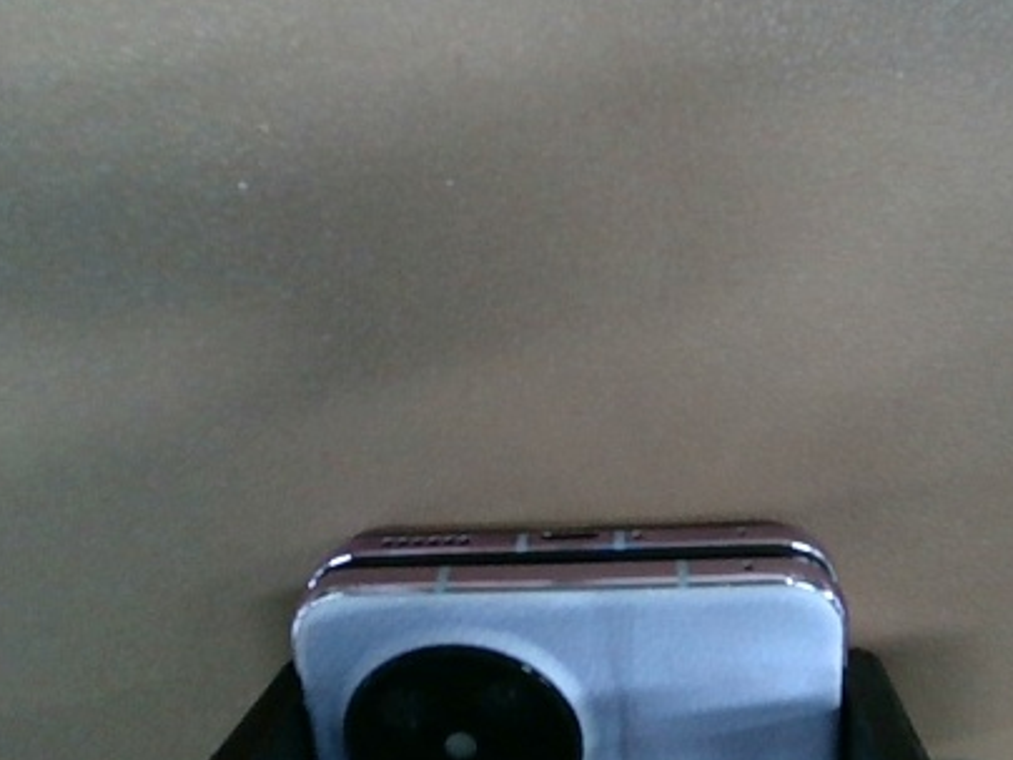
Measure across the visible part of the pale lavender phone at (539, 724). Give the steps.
Physical size ≈ 7.3 cm
Edges: (314, 724), (838, 724)
Apparent size = 838 - 314 = 524 px
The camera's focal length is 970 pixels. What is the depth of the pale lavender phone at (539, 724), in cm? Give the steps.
Distance = focal length × physical size / apparent size = 970 × 7.3 / 524 = 13.5 cm
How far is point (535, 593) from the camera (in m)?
0.129
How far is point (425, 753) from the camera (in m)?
0.132
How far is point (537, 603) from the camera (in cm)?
12.9
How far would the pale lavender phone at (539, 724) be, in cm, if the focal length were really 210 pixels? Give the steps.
Distance = focal length × physical size / apparent size = 210 × 7.3 / 524 = 2.9 cm
